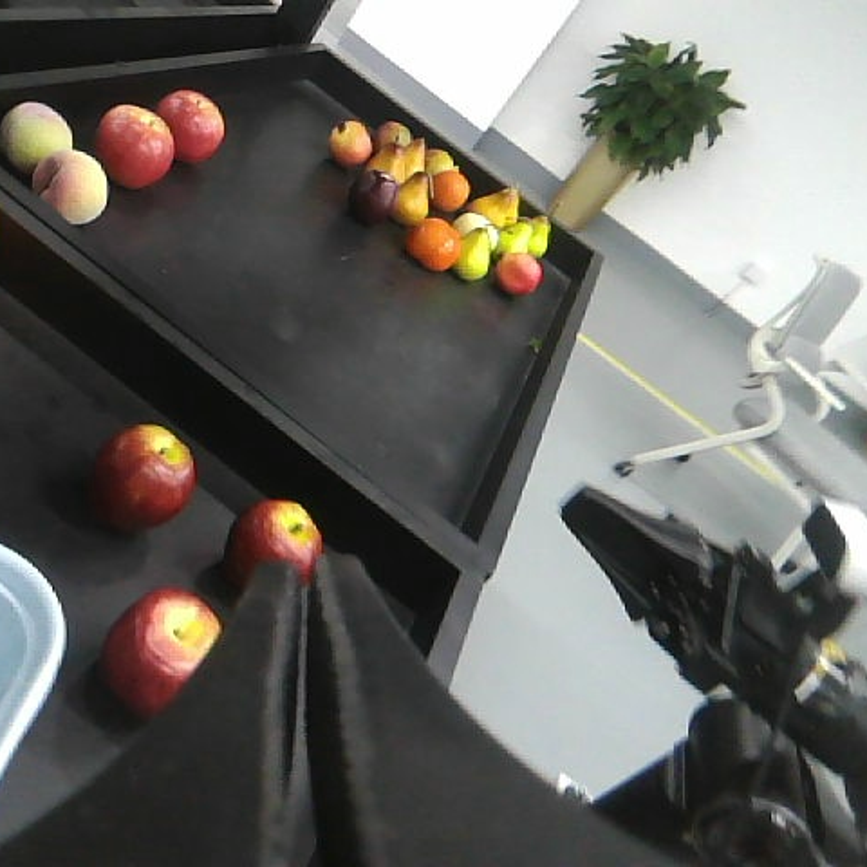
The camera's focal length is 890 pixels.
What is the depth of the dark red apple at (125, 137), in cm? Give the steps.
True span: about 9.7 cm
Edge pixels: (103, 115), (163, 175)
Span in pixels = sqrt((163 - 103)^2 + (175 - 115)^2) = 85 px
Depth = focal length * true span / span in pixels = 890 * 9.7 / 85 = 101.6 cm
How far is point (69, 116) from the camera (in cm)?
111.1
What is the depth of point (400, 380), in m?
1.136
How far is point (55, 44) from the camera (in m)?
1.211
